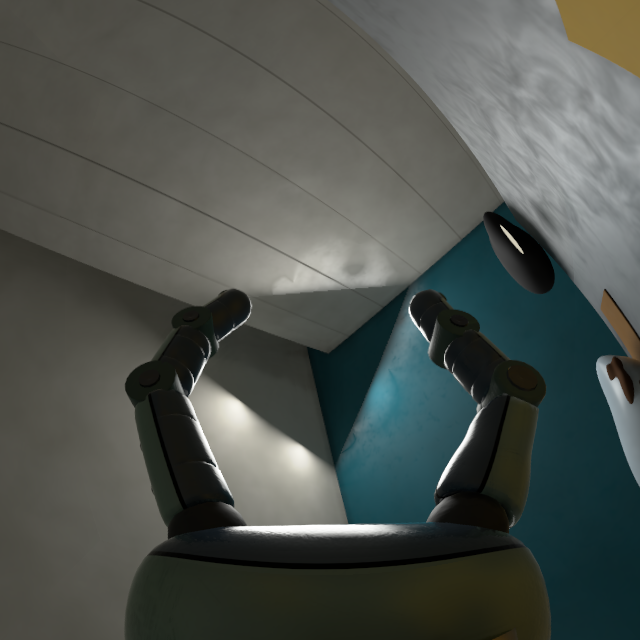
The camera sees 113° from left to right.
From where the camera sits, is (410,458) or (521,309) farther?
(410,458)

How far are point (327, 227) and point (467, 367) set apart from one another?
1.394 meters

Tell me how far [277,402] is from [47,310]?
51.86 inches

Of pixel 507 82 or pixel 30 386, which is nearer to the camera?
pixel 507 82

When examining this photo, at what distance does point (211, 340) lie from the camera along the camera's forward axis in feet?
0.259

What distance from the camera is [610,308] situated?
418 mm

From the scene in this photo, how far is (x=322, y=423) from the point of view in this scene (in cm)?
193.9

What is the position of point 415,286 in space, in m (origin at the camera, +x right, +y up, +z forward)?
(0.532, 0.187, 1.753)

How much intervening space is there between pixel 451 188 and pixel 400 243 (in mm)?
375

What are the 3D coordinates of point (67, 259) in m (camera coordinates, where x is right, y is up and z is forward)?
(-1.331, 0.319, 1.332)

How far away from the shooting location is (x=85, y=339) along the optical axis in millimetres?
1198

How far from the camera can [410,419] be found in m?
1.507

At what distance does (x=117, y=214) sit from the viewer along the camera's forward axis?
1099 millimetres

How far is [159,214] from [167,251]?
7.47 inches

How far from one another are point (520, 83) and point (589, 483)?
128.0 centimetres

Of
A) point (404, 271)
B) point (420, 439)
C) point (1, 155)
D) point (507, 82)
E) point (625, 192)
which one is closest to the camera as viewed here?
point (625, 192)

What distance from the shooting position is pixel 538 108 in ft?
0.694

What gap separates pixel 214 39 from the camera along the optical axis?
0.721 m

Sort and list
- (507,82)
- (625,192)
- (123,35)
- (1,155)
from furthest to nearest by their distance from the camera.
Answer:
(1,155)
(123,35)
(507,82)
(625,192)

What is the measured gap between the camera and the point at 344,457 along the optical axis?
1.734 metres

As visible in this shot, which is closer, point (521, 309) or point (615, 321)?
point (615, 321)

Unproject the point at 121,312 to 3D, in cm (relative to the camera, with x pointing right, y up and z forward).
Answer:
(-99.9, 3.8, 142.7)

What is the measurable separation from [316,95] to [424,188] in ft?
2.101
